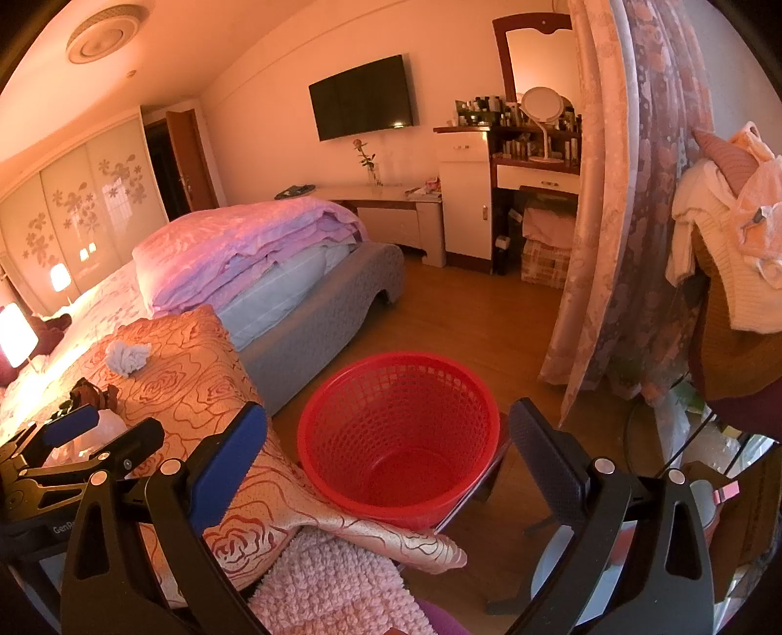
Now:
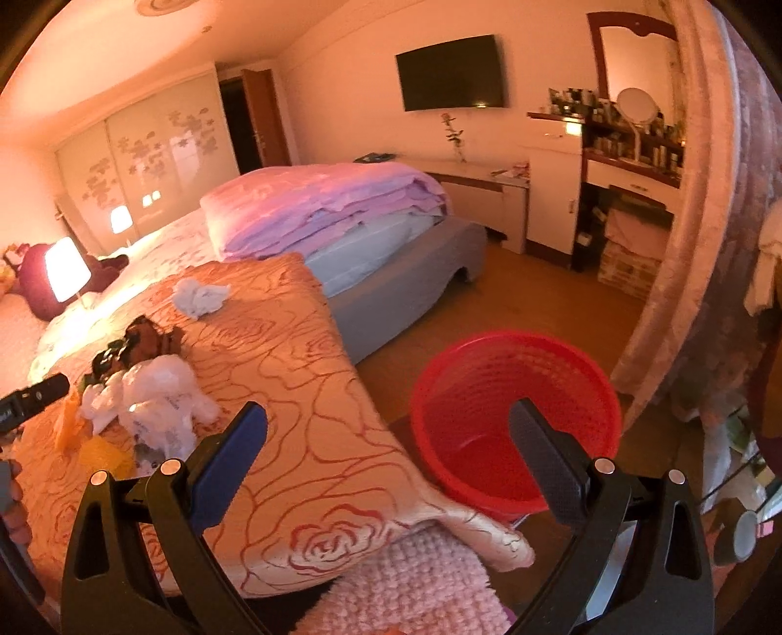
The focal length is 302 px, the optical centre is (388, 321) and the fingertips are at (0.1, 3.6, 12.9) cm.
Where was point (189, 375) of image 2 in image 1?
[121, 426]
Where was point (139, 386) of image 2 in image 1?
[85, 438]
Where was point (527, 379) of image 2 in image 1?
[417, 397]
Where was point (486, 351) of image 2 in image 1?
[369, 377]
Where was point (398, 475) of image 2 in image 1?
[273, 489]
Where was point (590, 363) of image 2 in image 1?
[468, 374]
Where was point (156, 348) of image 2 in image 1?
[95, 406]
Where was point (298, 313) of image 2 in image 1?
[202, 363]
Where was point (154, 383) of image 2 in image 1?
[95, 434]
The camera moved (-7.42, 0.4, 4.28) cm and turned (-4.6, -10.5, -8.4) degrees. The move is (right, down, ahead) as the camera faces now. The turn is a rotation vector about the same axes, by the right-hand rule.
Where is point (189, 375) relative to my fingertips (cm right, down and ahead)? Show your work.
Match in image 1: (121, 426)
Lens distortion: too large to triangulate
Depth by eye ~ 21.4 cm
Right of the camera ~ -17.0 cm
Down from the camera ~ 4.6 cm
From the fingertips = (right, down, depth) - fingertips = (-17.0, 4.6, 21.4) - (0.1, 3.6, 12.9) = (-17.1, 1.0, 8.5) cm
Between the fingers? no
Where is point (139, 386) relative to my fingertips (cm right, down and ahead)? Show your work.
Match in image 1: (85, 438)
Lens distortion: too large to triangulate
Depth by eye ~ 17.7 cm
Right of the camera ~ -20.1 cm
Down from the camera ~ 5.2 cm
From the fingertips = (right, down, depth) - fingertips = (-20.1, 5.2, 17.7) - (0.1, 3.6, 12.9) = (-20.2, 1.6, 4.8) cm
Between the fingers? no
